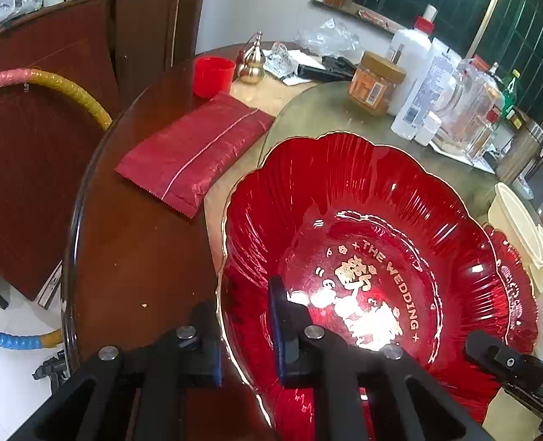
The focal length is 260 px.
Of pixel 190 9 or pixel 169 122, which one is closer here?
pixel 169 122

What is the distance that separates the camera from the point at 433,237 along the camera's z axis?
0.18 metres

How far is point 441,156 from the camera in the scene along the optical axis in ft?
1.25

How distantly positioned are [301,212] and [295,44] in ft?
1.95

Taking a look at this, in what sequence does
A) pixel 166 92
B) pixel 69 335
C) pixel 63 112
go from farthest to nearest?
pixel 63 112, pixel 166 92, pixel 69 335

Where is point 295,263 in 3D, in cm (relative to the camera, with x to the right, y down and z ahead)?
(1.5, 2.6, 15.7)

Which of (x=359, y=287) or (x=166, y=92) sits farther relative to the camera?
(x=166, y=92)

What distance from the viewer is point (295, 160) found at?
154 mm

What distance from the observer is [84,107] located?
2.024 ft

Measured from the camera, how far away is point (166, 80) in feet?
1.01

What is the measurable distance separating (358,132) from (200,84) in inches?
8.91

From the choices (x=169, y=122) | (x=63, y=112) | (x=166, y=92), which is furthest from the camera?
(x=63, y=112)

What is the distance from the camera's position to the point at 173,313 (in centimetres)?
14.7

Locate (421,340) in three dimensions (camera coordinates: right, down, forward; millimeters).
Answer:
(106, 83, 144)

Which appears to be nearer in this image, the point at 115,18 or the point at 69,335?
the point at 69,335

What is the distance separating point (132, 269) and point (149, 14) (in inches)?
49.04

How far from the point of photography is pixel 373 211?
0.606ft

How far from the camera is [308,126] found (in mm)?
306

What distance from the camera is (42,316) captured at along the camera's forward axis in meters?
0.65

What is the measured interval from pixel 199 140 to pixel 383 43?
1.53 m

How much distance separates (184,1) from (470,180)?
1.60 m

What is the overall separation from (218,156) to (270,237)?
10.7cm

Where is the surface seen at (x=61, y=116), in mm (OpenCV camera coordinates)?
(-684, -343, 592)
